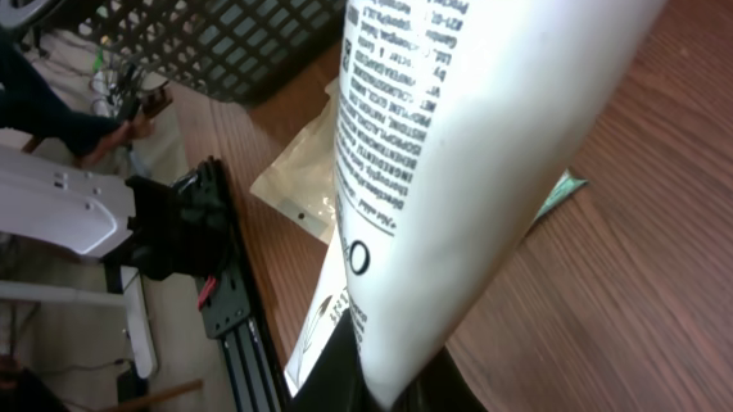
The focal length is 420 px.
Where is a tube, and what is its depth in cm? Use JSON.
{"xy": [455, 117], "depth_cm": 5.7}
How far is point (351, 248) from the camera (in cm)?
7.0
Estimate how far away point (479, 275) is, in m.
0.065
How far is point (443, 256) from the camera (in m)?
0.063
